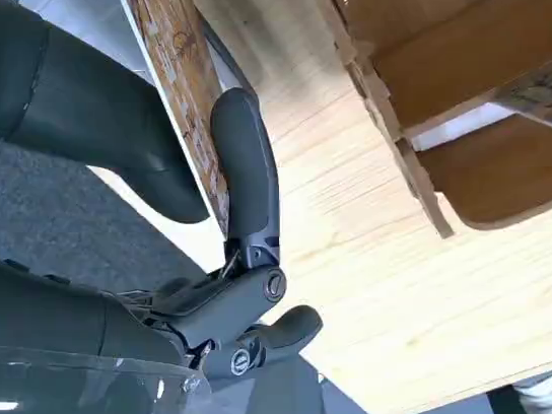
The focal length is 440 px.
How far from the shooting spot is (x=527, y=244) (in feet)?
1.132

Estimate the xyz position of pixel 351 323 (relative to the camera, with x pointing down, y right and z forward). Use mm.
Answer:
(102, 65, 392)

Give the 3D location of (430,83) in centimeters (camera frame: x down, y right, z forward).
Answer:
(-3.8, 4.7, 13.9)

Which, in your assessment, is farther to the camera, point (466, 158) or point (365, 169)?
point (365, 169)

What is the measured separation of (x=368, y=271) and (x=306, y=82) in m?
0.169

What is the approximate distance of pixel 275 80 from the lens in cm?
23.9

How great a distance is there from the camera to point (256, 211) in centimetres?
12.7

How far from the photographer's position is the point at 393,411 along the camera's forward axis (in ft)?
1.661

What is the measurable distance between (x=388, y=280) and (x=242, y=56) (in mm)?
218

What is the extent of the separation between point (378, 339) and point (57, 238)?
134.2 cm

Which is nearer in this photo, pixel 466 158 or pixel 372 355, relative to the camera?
pixel 466 158

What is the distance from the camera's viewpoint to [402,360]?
44.0 cm

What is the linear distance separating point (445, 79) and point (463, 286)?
0.278 metres

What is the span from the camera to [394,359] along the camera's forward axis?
437 mm

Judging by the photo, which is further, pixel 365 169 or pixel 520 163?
pixel 365 169

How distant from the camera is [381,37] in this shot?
165 millimetres

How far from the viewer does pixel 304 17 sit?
219 millimetres

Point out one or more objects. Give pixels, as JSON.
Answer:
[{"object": "card", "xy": [183, 83]}]
